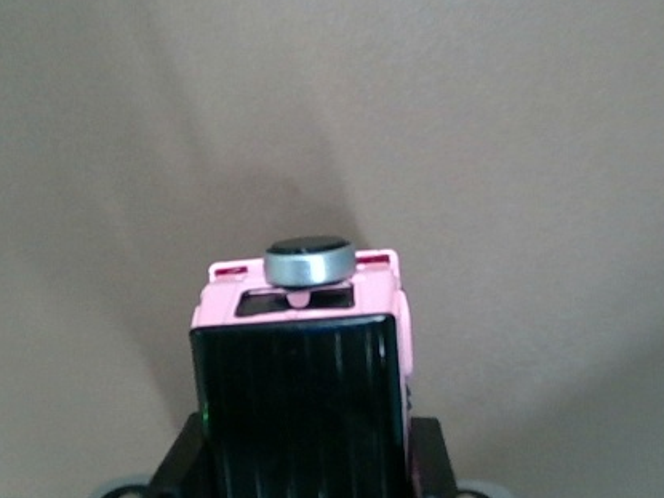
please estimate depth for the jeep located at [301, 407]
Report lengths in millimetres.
About 127 mm
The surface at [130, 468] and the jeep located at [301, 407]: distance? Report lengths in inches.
About 3.3 in
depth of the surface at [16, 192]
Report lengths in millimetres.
About 174 mm
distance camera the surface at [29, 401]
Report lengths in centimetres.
About 18.2 cm
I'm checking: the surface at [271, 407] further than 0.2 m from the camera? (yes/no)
No
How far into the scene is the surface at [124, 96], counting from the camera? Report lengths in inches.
About 6.7 in
